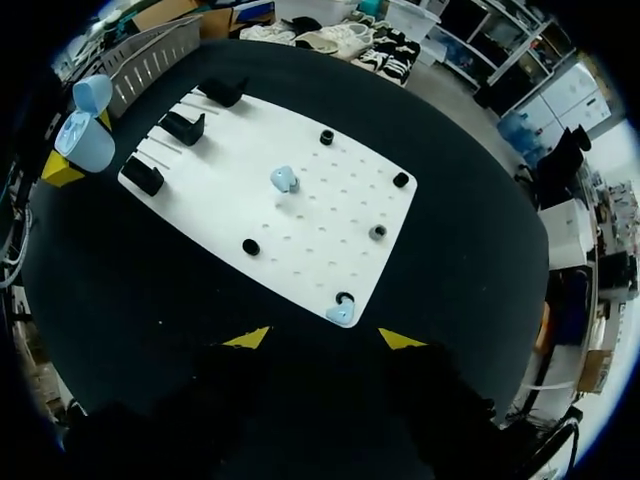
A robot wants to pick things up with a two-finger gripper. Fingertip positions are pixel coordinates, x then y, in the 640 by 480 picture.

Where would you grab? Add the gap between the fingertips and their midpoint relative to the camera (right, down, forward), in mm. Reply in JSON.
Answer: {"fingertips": [[324, 289], [346, 329]], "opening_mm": 35, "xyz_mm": [8, 44, 152]}

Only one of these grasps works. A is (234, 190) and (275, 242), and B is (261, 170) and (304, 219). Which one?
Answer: B

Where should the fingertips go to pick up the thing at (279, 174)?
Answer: [[264, 186], [299, 198]]

